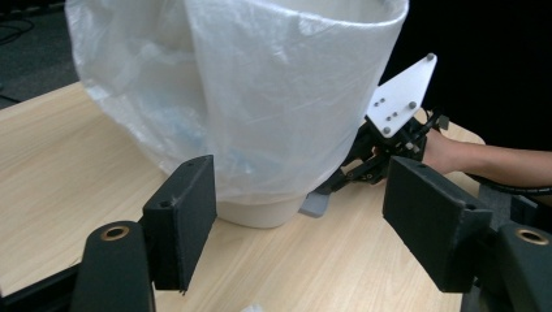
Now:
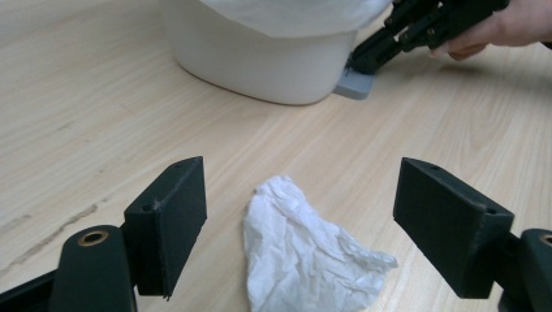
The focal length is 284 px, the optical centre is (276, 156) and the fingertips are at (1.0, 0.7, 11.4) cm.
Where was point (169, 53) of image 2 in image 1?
[160, 175]
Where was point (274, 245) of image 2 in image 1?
out of view
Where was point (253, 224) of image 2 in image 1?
out of view
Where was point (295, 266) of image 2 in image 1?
out of view
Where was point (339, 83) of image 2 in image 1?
[301, 207]
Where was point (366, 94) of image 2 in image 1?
[322, 214]
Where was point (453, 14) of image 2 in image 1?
[384, 163]
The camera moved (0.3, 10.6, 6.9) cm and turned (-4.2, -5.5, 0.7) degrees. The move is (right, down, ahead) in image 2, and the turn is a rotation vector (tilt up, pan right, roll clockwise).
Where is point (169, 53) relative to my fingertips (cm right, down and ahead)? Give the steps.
In image 1: (160, 175)
Lens distortion: small
Corrected for the turn = (160, 175) rotated by (4.2, 5.5, -0.7) degrees = (191, 155)
Parallax in y = 155 - 53 = 102 px
Pixels from centre = 155 - 156 = -1 px
Depth = (focal length * move down - pixels from centre * move ahead) / parallax = (284 * 10.6 - (-1) * 6.9) / 102 = (3010.4 - (-6.9)) / 102 = 3017.3 / 102 = 29.6 cm
Right of the camera = (x - centre x) * depth / focal length = (169 - 276) * 29.6 / 284 = -11.2 cm
Down from the camera = (y - centre y) * depth / focal length = (53 - 156) * 29.6 / 284 = -10.7 cm
From the fingertips = (right, down, depth) - fingertips = (-11.2, -10.7, 29.6) - (1.0, 0.7, 11.4) = (-12.2, -11.4, 18.2) cm
Between the fingers? no
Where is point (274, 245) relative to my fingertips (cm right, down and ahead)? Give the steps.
In image 1: out of view, so can't triangulate
Depth: about 17.4 cm
Right of the camera = (x - centre x) * depth / focal length = (274 - 276) * 17.4 / 284 = -0.1 cm
Down from the camera = (y - centre y) * depth / focal length = (245 - 156) * 17.4 / 284 = 5.5 cm
From the fingertips = (right, down, depth) - fingertips = (-0.1, 5.5, 17.4) - (1.0, 0.7, 11.4) = (-1.1, 4.8, 6.0) cm
Between the fingers? no
